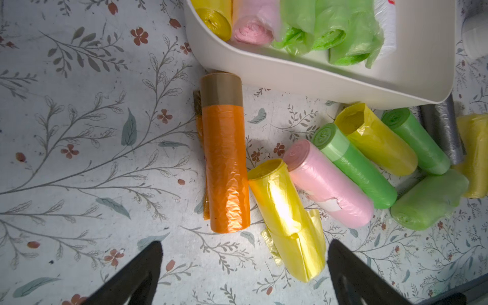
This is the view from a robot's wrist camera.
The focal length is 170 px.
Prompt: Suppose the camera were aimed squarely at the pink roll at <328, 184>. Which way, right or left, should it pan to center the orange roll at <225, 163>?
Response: Left.

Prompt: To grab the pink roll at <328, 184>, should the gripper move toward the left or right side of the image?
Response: Right.

